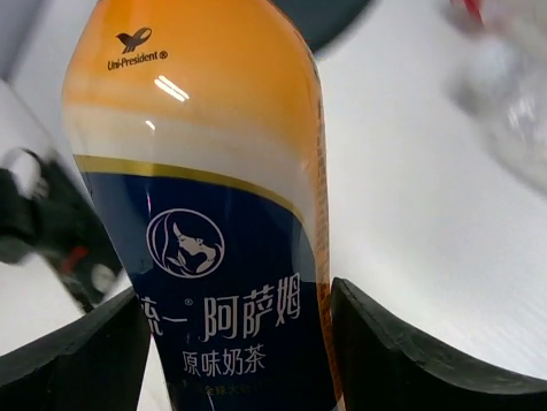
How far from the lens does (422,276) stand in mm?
341

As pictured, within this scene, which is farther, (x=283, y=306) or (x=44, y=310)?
(x=44, y=310)

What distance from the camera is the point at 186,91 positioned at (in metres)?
0.08

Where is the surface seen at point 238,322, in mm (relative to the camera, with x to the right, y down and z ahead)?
(-7, 24, 93)

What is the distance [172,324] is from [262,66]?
5.5cm

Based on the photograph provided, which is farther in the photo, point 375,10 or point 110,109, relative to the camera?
point 375,10

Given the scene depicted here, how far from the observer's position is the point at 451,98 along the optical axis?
0.35m

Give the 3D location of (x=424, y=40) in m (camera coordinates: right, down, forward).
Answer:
(0.117, -0.127, 0.361)

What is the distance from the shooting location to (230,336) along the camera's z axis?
93mm

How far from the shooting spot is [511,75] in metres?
0.33

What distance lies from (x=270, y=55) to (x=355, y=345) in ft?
0.23

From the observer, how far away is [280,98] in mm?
86

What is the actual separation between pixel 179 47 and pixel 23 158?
630 millimetres

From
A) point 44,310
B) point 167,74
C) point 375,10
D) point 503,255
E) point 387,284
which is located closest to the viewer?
point 167,74

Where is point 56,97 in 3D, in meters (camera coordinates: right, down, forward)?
(-0.288, -0.143, 0.598)

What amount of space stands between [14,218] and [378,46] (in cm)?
36.8

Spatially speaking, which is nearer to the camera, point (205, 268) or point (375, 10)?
point (205, 268)

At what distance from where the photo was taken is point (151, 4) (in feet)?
0.28

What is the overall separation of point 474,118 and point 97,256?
0.41m

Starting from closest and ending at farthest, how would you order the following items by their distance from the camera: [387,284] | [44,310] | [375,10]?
[387,284], [375,10], [44,310]

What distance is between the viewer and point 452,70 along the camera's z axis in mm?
348

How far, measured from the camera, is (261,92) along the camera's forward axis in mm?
84
